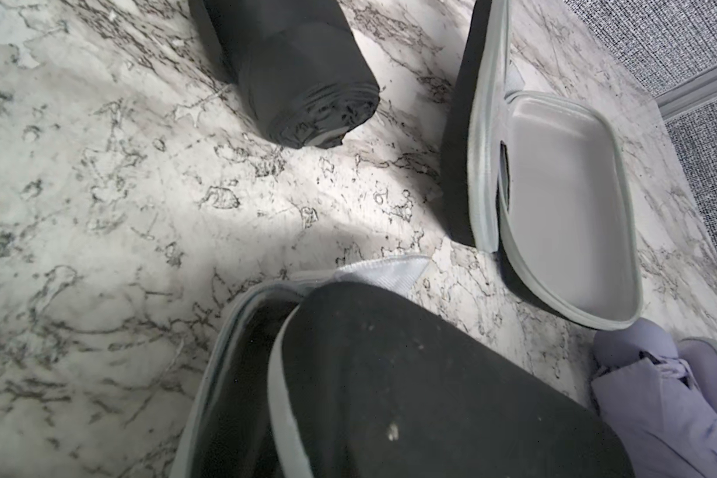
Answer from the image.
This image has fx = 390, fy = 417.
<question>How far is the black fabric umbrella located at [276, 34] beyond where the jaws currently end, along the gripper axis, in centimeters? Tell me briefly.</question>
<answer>9.0 cm in the pointing direction.</answer>
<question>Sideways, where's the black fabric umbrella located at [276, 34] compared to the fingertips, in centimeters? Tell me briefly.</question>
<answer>Something like 1.0 cm left.</answer>
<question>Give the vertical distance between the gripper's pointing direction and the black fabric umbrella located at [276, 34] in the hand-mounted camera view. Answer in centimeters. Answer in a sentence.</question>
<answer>Move 8.0 cm up.</answer>
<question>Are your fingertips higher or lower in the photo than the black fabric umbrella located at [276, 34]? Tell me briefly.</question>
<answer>The fingertips are lower in the photo.</answer>
